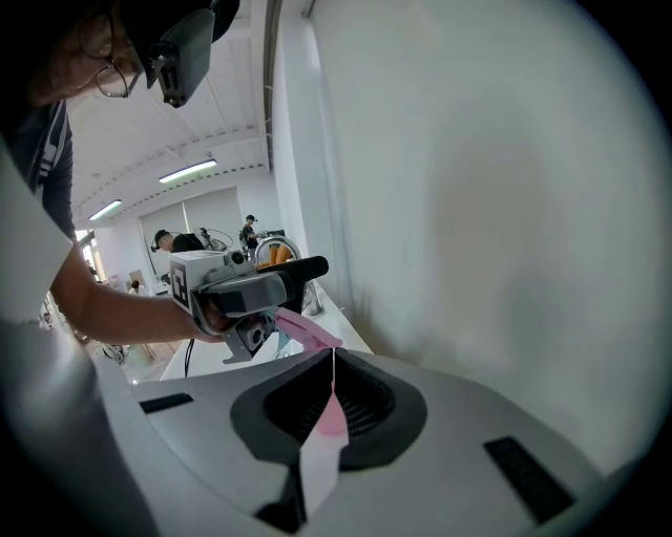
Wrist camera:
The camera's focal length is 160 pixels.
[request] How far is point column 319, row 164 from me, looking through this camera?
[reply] 23.9 in
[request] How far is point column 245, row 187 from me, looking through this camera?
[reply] 131.8 in
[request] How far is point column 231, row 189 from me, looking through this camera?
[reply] 129.2 in
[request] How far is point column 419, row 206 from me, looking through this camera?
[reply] 11.9 in
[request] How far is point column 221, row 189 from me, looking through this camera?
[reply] 125.6 in
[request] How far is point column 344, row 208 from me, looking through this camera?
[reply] 25.3 in
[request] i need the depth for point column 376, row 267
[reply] 20.8 in
